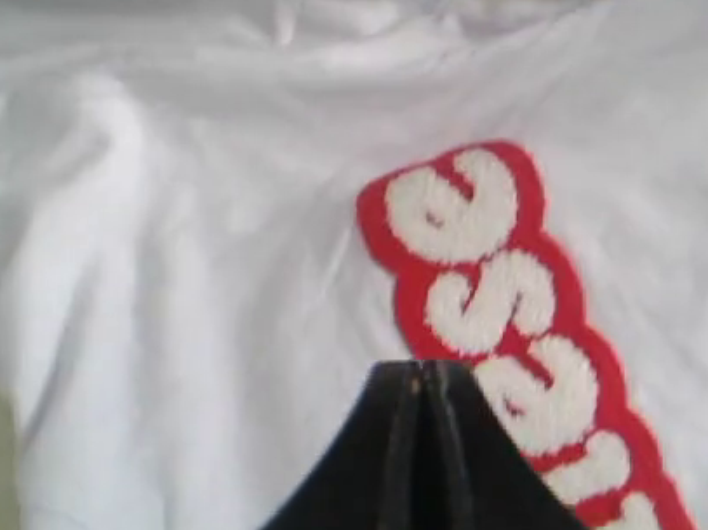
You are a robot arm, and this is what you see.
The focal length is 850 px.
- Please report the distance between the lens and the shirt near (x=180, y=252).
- 29.2 cm
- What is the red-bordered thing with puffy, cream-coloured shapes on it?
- It is fuzzy lettering with a red backing on the white fabric.
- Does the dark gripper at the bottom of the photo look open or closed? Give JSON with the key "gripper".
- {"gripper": "closed"}
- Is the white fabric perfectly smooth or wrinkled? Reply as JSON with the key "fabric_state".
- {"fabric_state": "wrinkled"}
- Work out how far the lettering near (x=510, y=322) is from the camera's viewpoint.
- 28.3 cm
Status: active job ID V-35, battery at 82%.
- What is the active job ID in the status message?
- V-35
